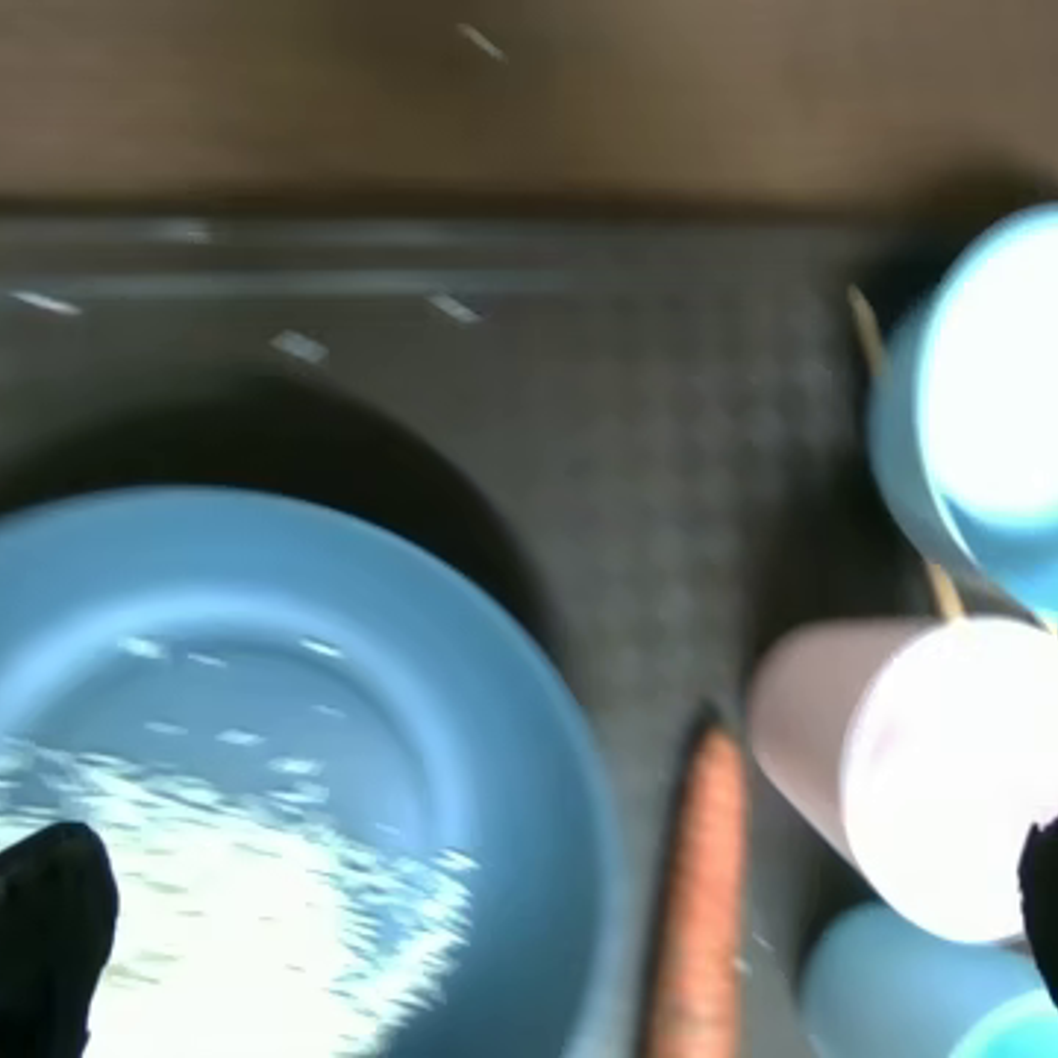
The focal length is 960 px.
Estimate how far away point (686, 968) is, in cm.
27.8
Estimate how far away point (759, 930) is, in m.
0.31
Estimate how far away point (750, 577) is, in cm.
30.6
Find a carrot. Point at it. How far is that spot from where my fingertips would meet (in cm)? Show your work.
Where the fingertips would meet: pixel (562, 868), depth: about 9.5 cm
Carrot: pixel (697, 980), depth: about 27.7 cm
Forward = object depth - fingertip depth = 27.7 - 9.5 = 18.2 cm
Right of the fingertips: about 3.8 cm
Down from the fingertips: about 9.7 cm
Straight-line distance = sqrt(forward^2 + right^2 + down^2) = sqrt(18.2^2 + 3.8^2 + 9.7^2) = 21.0 cm
